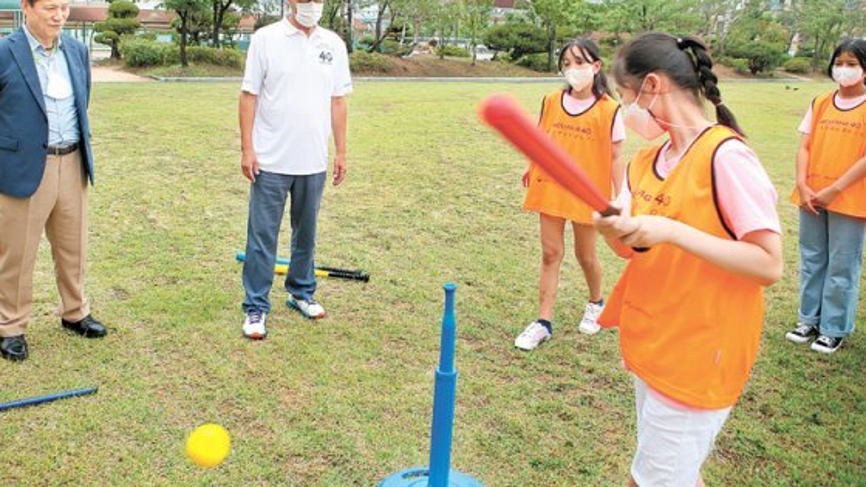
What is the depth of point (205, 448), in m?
3.221
